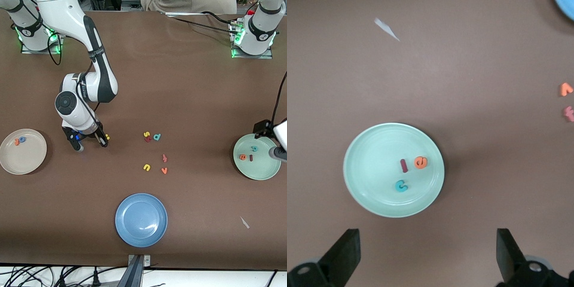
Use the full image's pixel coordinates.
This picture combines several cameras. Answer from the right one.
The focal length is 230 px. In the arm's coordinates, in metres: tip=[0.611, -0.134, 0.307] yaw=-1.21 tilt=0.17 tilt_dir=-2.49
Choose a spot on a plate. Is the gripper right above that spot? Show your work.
Plate: at (370, 179)
Going straight down, the gripper lands at: (430, 141)
Gap right in the image ~ -0.126 m
Gap up in the image ~ -0.079 m
Image right, in the arm's axes = (cos(yaw), sin(yaw)) = (cos(-1.21), sin(-1.21)) = (0.353, -0.936)
Image up, in the arm's axes = (-sin(yaw), cos(yaw)) = (0.936, 0.353)
Move = gap right * image right + gap up * image up = -0.126 * (0.353, -0.936) + (-0.079) * (0.936, 0.353) = (-0.118, 0.090) m
Target = tip + move = (0.611, -0.134) + (-0.118, 0.090) = (0.493, -0.044) m
Distance to move = sqrt((-0.118)**2 + 0.090**2) = 0.148 m
Lined up (within 0.02 m)? 0.148 >= 0.02, so no
